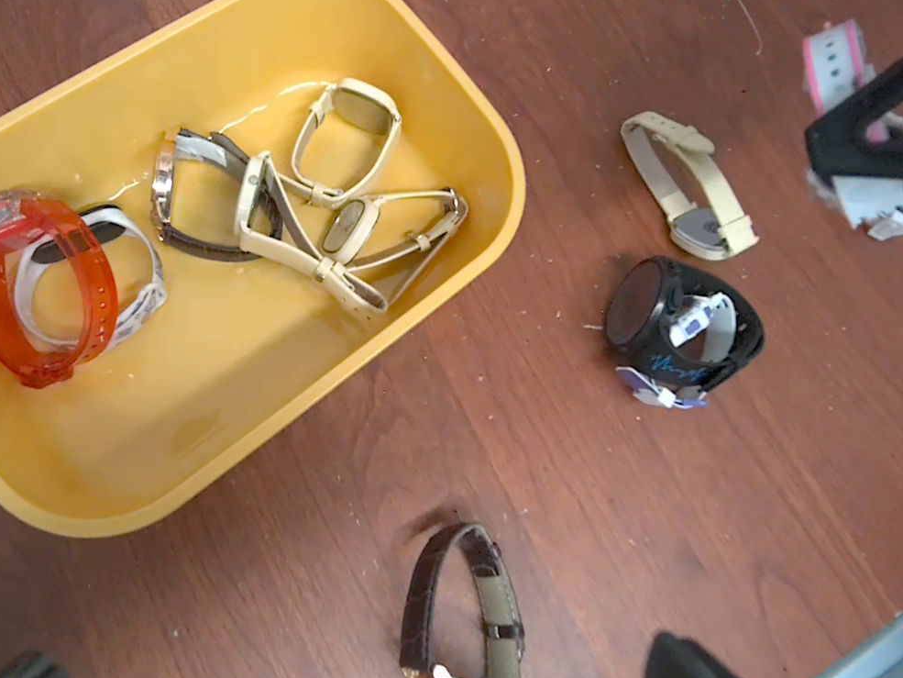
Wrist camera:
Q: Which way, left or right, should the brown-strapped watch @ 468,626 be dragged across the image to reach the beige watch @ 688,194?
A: Right
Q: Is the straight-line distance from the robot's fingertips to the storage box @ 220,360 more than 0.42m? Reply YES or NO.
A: NO
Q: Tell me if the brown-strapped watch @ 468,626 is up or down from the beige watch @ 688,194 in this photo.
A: Down
